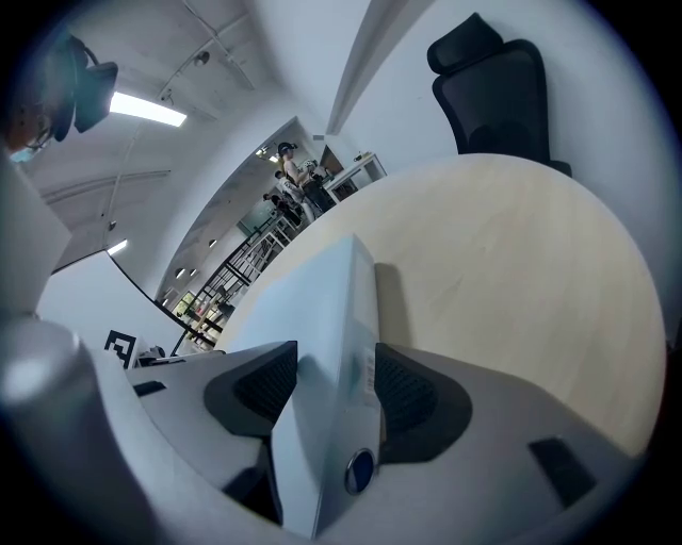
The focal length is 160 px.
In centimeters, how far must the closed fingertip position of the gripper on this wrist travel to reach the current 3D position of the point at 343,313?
2.5

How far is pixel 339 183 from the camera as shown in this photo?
6.533 ft

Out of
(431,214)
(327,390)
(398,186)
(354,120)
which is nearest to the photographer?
(327,390)

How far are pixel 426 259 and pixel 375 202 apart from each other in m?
0.313

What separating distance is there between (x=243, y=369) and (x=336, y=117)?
266.3 cm

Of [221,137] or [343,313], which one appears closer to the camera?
[343,313]

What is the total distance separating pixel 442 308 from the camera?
0.448 feet

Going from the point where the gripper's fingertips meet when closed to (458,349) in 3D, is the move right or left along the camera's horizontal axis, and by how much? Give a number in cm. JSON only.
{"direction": "right", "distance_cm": 10.5}

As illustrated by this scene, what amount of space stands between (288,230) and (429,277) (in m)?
5.845

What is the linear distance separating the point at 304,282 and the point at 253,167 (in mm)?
5258

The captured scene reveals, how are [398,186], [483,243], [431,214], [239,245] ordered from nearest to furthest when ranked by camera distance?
1. [483,243]
2. [431,214]
3. [398,186]
4. [239,245]

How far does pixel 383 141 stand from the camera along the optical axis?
4.654ft

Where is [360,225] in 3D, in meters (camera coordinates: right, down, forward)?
(0.060, -0.109, 0.399)

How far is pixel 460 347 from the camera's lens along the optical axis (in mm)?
103

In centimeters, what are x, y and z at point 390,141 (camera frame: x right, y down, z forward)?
(52.9, -125.6, 130.7)

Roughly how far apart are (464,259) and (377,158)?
7.337ft

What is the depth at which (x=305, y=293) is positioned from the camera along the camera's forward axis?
15.1cm

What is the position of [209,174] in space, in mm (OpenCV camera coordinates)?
(-2562, -1897, 2468)

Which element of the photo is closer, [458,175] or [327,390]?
[327,390]

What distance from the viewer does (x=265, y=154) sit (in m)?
3.841

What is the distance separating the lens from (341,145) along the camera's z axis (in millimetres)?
2496

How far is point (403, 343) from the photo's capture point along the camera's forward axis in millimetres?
139

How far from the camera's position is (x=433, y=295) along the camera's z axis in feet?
0.500

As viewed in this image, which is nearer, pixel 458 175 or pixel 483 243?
pixel 483 243

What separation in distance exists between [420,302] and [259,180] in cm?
519.2

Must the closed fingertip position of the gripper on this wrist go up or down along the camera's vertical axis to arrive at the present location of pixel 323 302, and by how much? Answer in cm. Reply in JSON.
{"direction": "up", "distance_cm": 2.5}

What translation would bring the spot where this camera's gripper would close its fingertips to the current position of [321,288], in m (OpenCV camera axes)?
(-0.007, -0.034, 0.035)
